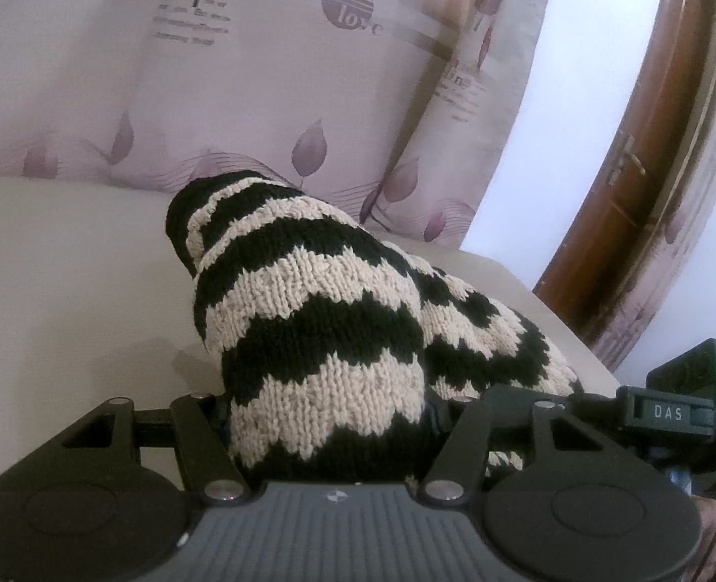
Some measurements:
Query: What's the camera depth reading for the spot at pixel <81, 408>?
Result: 187 millimeters, roughly.
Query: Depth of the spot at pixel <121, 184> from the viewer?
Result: That's 420 millimeters.
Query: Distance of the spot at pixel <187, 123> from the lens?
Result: That's 414 millimeters.
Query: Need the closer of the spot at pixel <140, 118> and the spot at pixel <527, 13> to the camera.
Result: The spot at pixel <140, 118>, it seems.
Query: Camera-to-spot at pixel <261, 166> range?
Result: Roughly 501 millimeters.
